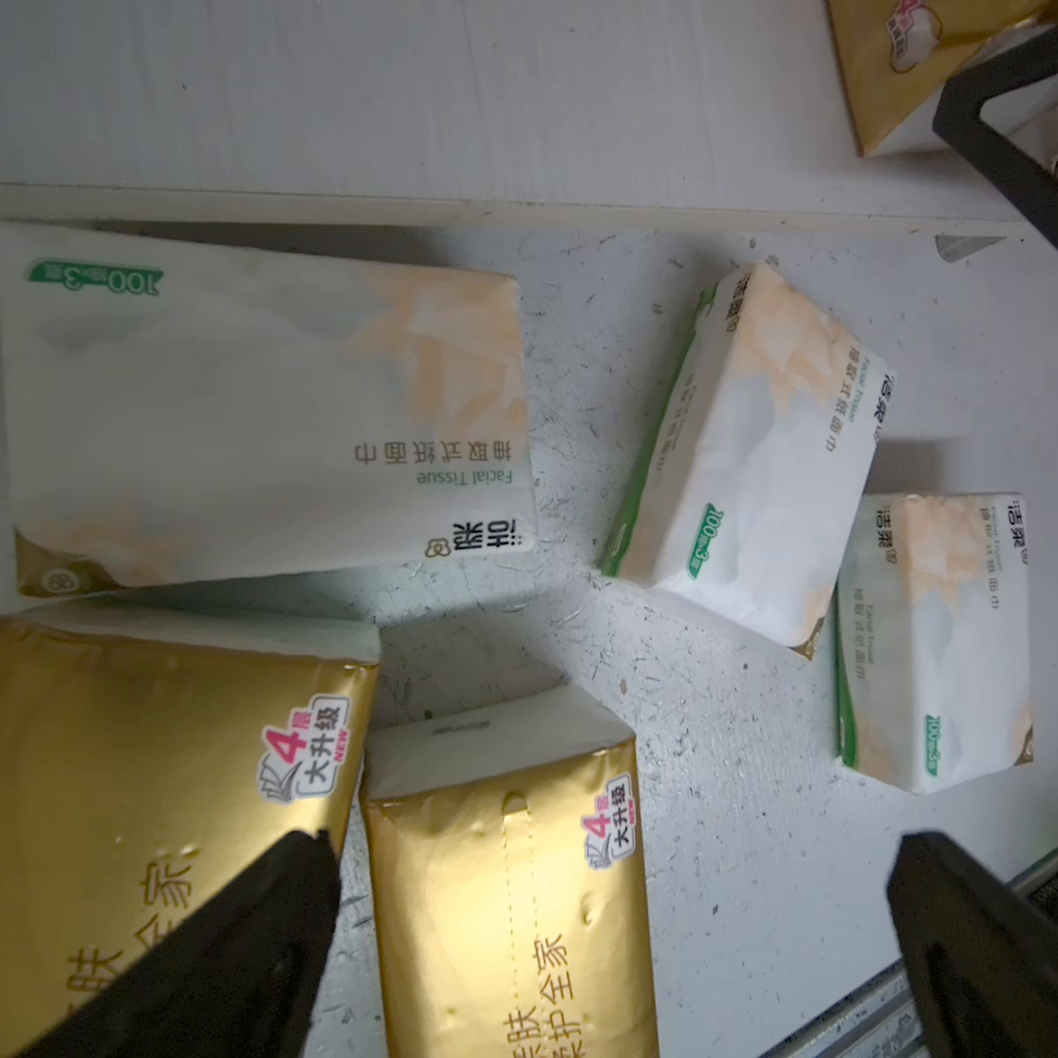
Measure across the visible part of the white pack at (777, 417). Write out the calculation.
Real span ≈ 12.8 cm
Edges: (705, 611), (818, 308)
Span in the image = sqrt((818 - 705)^2 + (611 - 308)^2) = 323 px
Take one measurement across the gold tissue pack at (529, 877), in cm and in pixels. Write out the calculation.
Real span ≈ 8.1 cm
Edges: (372, 890), (643, 869)
Span in the image = sqrt((643 - 372)^2 + (890 - 869)^2) = 272 px
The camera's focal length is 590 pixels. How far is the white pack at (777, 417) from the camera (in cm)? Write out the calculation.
Distance from the camera = focal length * real span / span in the image = 590 * 12.8 / 323 = 23.4 cm
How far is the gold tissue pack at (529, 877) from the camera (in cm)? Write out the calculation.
Distance from the camera = focal length * real span / span in the image = 590 * 8.1 / 272 = 17.6 cm
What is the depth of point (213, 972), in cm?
7.1
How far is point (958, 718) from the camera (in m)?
0.281
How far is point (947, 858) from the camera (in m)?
0.085
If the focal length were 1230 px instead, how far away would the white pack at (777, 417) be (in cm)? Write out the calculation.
Distance from the camera = focal length * real span / span in the image = 1230 * 12.8 / 323 = 48.7 cm
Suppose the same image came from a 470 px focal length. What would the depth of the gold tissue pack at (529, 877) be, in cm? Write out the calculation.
Distance from the camera = focal length * real span / span in the image = 470 * 8.1 / 272 = 14.0 cm
